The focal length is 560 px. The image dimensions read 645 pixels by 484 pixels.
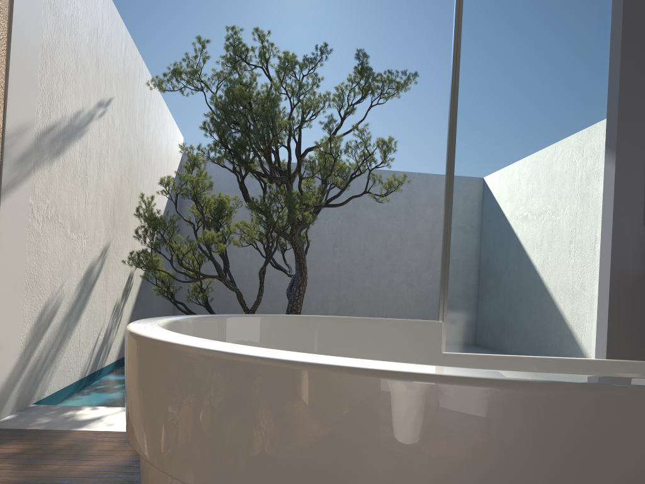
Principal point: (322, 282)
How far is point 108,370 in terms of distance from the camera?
4.97m

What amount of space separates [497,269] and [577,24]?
56.9 inches

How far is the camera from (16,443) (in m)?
2.52

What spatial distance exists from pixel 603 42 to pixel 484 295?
1.58 m

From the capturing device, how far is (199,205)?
5311 millimetres

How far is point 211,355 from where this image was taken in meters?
0.51

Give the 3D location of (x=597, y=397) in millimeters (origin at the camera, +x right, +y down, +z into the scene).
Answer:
(204, 86, 413)

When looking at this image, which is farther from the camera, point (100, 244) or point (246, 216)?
point (246, 216)

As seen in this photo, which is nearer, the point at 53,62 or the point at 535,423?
the point at 535,423

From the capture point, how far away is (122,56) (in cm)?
487

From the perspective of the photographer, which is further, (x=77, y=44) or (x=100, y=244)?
(x=100, y=244)

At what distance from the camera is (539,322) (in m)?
3.08

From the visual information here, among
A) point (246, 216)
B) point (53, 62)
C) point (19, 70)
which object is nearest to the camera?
point (19, 70)

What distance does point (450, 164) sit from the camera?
119 inches

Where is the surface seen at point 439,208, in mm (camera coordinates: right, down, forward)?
(1901, -1195, 9062)

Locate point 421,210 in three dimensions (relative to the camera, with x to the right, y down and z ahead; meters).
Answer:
(1.60, -1.16, 9.03)

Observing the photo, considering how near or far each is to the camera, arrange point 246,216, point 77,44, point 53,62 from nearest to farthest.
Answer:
point 53,62
point 77,44
point 246,216

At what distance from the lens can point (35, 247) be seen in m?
3.24

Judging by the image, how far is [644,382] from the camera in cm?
44

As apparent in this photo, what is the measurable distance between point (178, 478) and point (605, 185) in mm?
3146

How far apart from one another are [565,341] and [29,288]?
3.04 m

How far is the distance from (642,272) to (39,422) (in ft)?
10.9

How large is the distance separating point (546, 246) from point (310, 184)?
361 centimetres
